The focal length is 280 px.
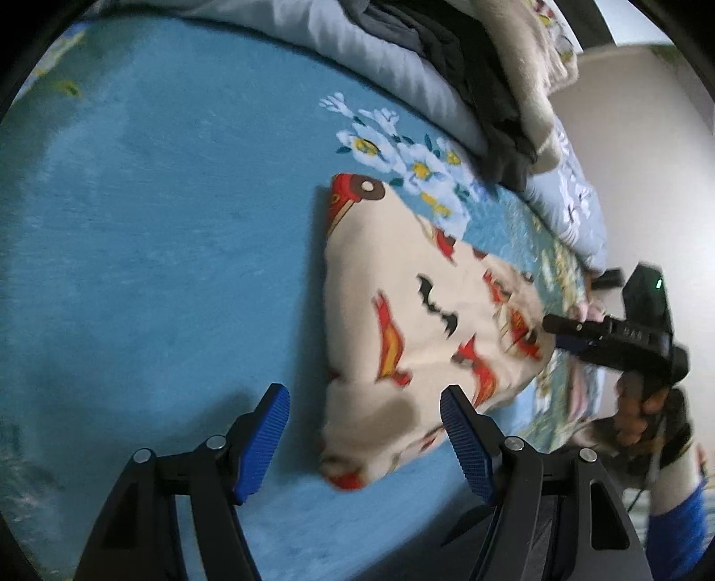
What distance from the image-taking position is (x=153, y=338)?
10.5cm

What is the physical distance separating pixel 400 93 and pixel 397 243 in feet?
0.646

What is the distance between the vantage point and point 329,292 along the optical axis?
0.152m

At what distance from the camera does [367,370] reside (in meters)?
0.136

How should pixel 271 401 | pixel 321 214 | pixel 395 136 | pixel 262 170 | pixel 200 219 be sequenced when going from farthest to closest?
pixel 395 136, pixel 321 214, pixel 262 170, pixel 200 219, pixel 271 401

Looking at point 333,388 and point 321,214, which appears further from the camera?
point 321,214

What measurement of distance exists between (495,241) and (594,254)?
852mm

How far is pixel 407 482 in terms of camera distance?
19.6 centimetres

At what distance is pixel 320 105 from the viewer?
177 millimetres

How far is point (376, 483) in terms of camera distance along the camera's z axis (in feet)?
0.585

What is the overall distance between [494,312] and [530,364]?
0.070 meters

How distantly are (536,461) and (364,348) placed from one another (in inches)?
3.76

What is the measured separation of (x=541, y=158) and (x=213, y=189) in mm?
398

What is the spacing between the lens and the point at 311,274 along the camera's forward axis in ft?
0.540

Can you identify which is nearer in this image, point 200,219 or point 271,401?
point 271,401

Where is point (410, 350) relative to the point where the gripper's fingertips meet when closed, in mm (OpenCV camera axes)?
(28, -13, 22)

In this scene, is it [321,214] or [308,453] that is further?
[321,214]

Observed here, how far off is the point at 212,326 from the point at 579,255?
1108mm

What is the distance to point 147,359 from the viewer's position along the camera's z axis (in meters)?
0.103

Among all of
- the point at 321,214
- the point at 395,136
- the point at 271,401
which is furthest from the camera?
the point at 395,136

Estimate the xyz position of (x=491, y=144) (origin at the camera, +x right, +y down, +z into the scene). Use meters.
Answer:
(0.164, -0.214, 0.272)

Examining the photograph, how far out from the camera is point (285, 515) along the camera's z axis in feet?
0.441

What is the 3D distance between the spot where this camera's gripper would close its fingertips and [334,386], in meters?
0.017

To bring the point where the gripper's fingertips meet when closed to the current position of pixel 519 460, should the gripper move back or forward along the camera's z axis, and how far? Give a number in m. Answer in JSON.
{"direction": "back", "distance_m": 0.067}

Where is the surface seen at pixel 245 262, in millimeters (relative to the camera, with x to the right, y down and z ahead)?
(-64, -28, 139)

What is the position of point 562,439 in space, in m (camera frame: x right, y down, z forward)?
(0.537, 0.340, 0.532)

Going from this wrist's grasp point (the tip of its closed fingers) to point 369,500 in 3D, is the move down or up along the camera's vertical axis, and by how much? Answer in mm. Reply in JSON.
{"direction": "down", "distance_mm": 107}
